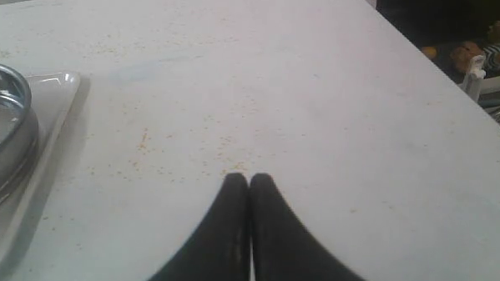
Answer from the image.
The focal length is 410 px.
the sieve from gripper fingertips:
36.2 cm
lateral move to align with the white tray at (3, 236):
left 17.0 cm
Image vertical correction to aim the jaws at the white tray:
down
the white tray camera distance:
29.7 cm
